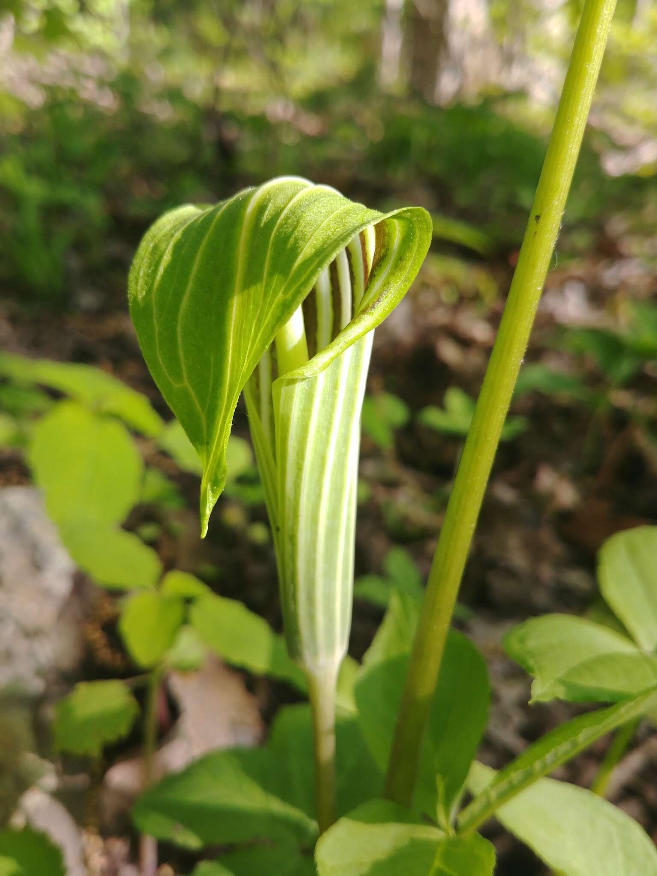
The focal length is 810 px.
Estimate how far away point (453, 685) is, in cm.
18.6
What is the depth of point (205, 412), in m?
0.125
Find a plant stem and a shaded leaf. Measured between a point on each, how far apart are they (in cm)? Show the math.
Plant stem: at (323, 742), depth ≈ 18.2 cm
Shaded leaf: at (259, 788), depth ≈ 20.7 cm
Offset in the image plane ≈ 2.7 cm
Depth offset = 20.7 - 18.2 = 2.5 cm
Distance = √(offset in the image plane² + depth offset²) = √(2.7² + 2.5²) = 3.7 cm
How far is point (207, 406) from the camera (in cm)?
12.4
